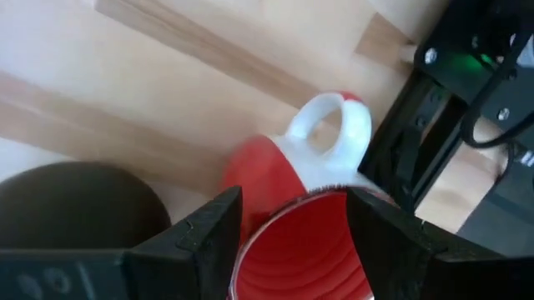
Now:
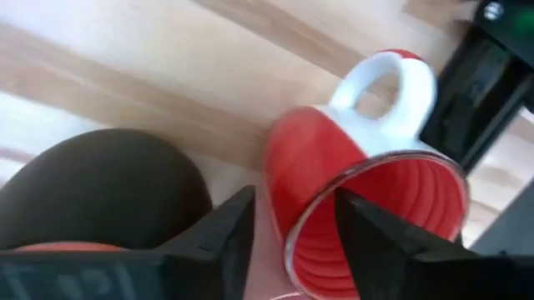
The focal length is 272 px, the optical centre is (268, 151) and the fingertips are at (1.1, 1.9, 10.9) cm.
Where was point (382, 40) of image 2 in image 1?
[337, 76]
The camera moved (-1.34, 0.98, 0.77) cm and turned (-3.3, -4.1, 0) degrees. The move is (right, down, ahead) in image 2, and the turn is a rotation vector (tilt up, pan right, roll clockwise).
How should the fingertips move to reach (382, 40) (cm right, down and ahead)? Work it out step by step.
Same point in image 1: (337, 76)
Lens distortion: small
With the camera's turn undone = (337, 76) rotated by (3.3, 4.1, 0) degrees = (360, 57)
Shift in x = 360 - 382 = -22 px
Pixels from centre = 360 - 268 = 92 px
Depth = (focal length · move right - pixels from centre · move ahead) / shift = (272 · (-1.34) - 92 · 0.77) / (-22) = (-364.48 - 70.84) / (-22) = -435.32 / (-22) = 19.8 cm
Right of the camera ≈ 8.4 cm
Down from the camera ≈ -8.2 cm
From the fingertips = (right, down, depth) - fingertips = (8.4, -8.2, 19.8) - (1.1, 1.9, 10.9) = (7.3, -10.1, 8.9) cm
Would closing now pinch that exact spot? no
